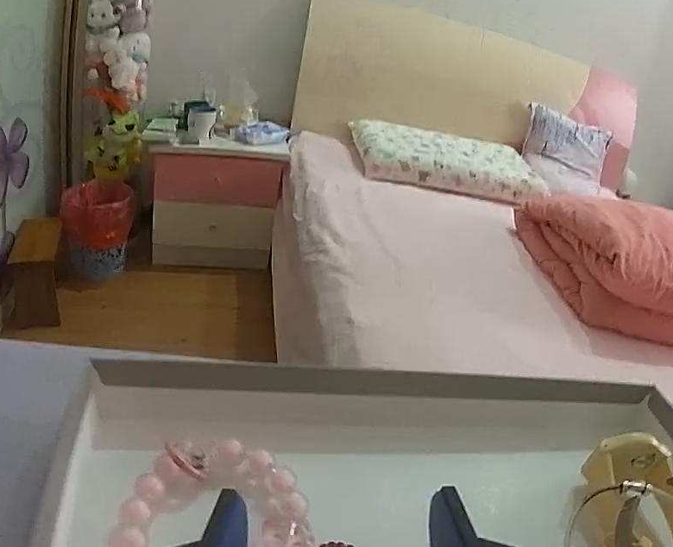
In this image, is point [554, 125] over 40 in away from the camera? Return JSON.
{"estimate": true}
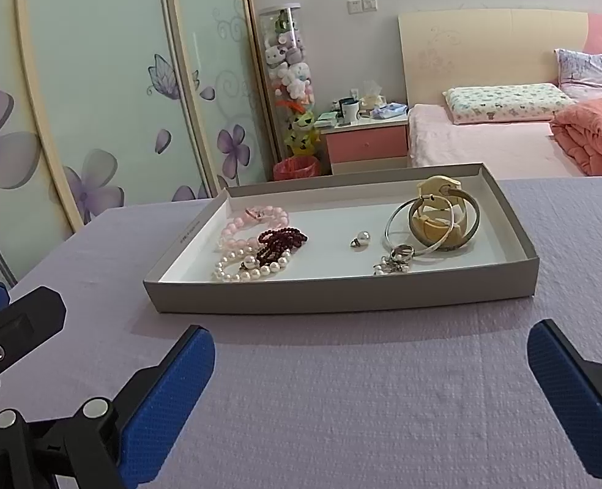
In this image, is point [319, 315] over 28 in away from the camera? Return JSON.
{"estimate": false}
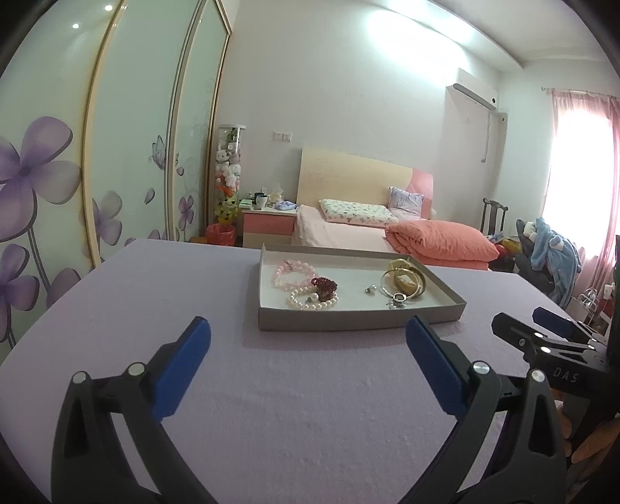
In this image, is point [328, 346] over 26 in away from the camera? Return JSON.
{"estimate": false}
